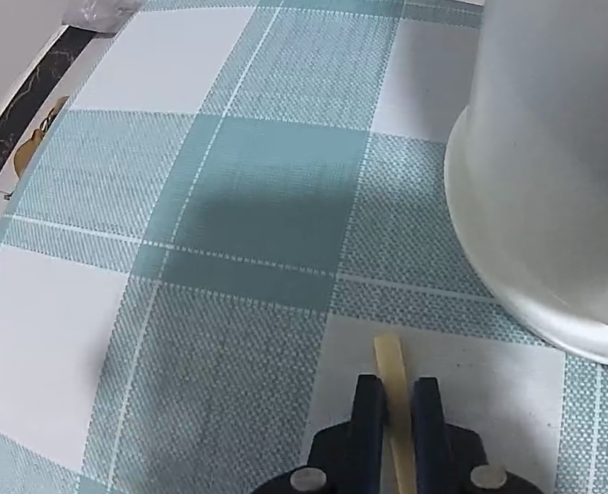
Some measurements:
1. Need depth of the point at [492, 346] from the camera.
approx. 4.9 inches
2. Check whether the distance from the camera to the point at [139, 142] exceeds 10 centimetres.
yes
